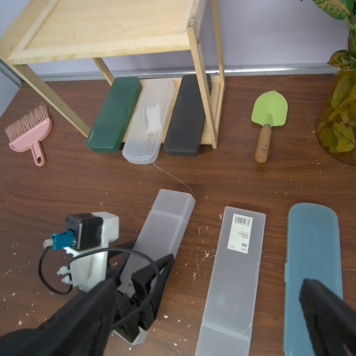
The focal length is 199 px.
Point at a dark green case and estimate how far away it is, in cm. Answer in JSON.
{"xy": [116, 113], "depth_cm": 48.1}
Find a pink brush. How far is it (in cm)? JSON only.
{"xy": [30, 135], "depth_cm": 56.9}
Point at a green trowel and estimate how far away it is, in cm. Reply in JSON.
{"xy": [269, 111], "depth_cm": 44.8}
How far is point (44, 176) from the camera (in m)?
0.506
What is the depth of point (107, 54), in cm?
26.7
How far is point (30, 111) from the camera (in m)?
0.623
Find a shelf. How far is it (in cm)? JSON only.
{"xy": [104, 28], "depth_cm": 28.4}
